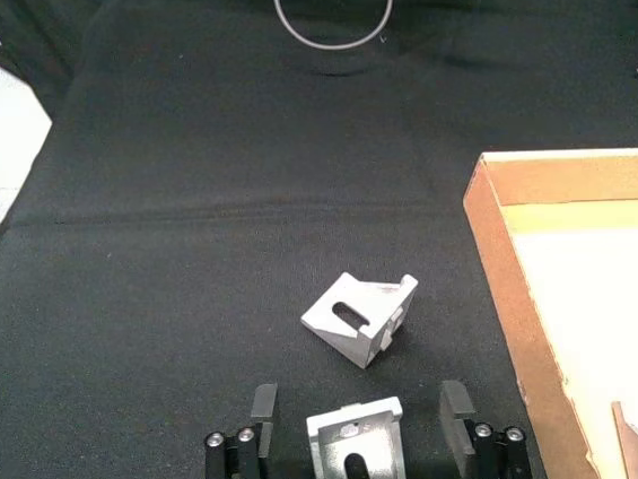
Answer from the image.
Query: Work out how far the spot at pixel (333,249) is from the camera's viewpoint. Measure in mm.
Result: 252
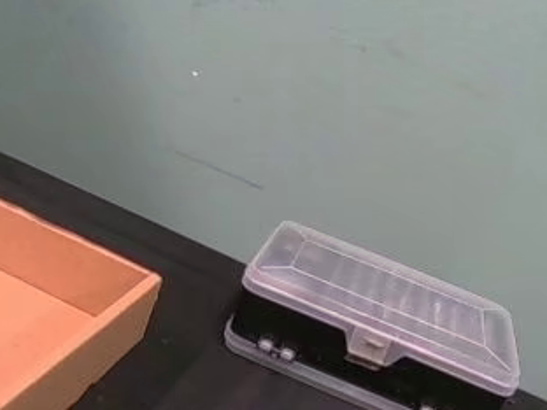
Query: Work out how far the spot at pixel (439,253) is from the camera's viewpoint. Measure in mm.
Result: 712
